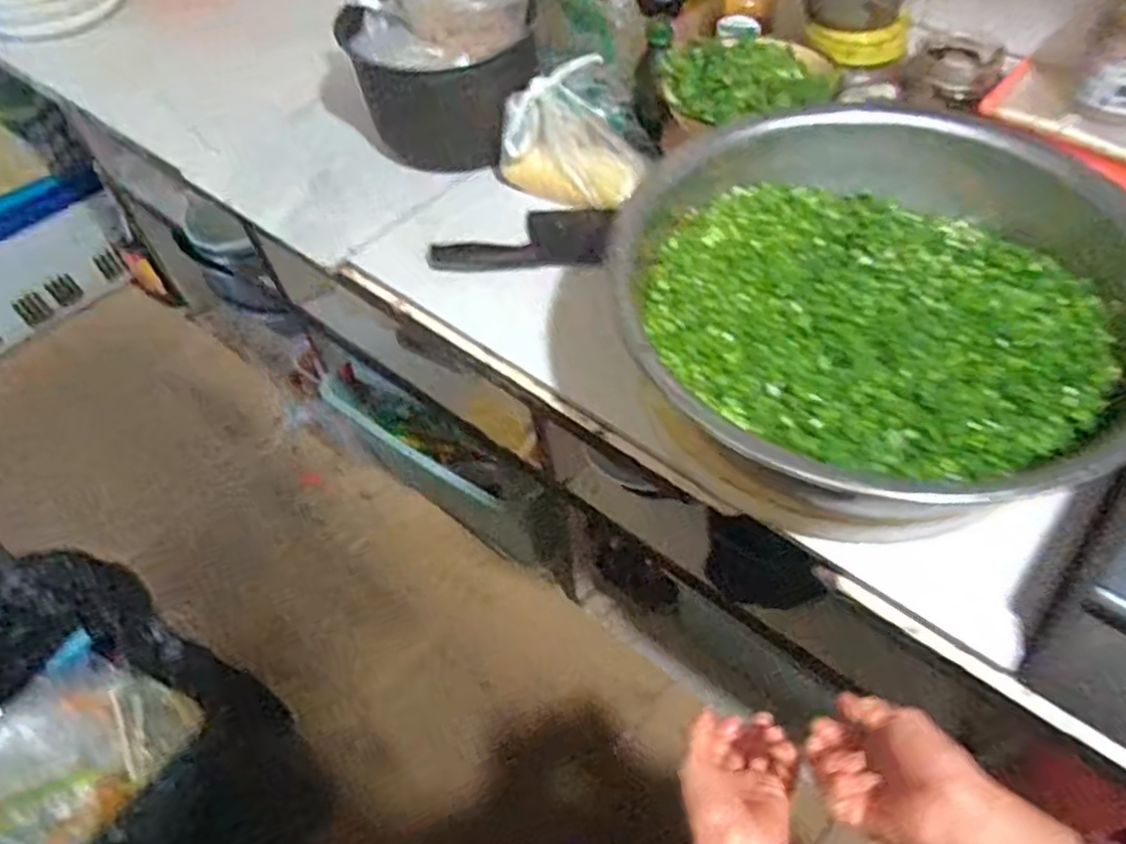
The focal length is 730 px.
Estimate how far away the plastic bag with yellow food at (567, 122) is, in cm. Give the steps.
Edges: (499, 152), (656, 152)
Actual size ≈ 18.1 cm
Size in pixels = 656 − 499 = 157 px
Depth = focal length × actual size / size in pixels = 730 × 18.1 / 157 = 84.2 cm
